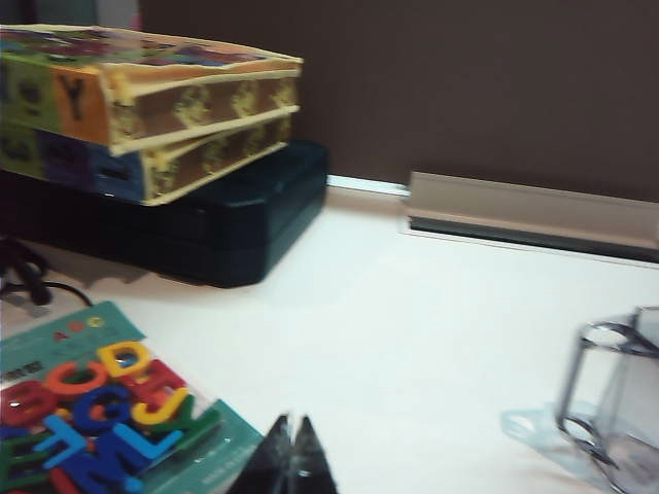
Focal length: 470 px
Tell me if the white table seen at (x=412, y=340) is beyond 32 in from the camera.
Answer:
no
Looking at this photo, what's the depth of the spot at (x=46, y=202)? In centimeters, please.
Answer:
45 cm
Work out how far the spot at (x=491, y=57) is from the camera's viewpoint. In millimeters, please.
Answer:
642 mm
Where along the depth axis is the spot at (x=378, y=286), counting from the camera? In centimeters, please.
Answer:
49 cm
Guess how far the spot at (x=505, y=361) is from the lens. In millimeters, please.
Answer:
397 mm
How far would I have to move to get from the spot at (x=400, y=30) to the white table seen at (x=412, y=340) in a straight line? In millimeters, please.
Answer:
442 mm
